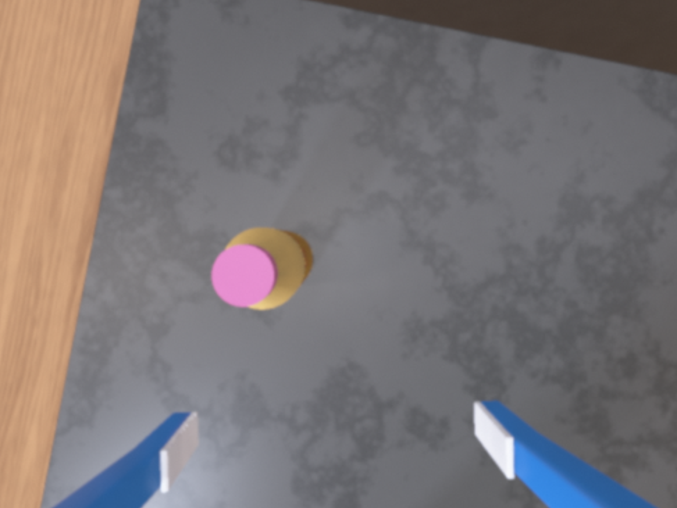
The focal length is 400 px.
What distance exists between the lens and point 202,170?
346 mm

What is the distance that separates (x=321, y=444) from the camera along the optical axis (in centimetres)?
35.6

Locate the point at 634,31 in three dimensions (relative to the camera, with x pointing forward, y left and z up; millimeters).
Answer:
(724, -544, 412)

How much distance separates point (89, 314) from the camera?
0.35m

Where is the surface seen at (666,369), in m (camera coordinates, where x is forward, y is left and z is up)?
(0.355, -0.288, -0.102)

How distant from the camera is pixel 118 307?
13.80 inches

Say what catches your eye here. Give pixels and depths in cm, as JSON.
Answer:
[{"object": "bottle", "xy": [257, 271], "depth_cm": 19.2}]

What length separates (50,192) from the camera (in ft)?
3.55

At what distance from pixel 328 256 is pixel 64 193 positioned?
105.7cm

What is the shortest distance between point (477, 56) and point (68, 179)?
113.4 cm

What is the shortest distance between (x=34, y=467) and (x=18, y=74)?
1080 mm

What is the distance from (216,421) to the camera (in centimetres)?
35.5

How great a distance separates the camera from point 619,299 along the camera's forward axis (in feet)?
1.16

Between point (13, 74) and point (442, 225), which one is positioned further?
point (13, 74)

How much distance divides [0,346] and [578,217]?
1.39 meters

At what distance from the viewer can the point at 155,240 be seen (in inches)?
13.72

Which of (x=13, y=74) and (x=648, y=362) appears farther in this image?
(x=13, y=74)
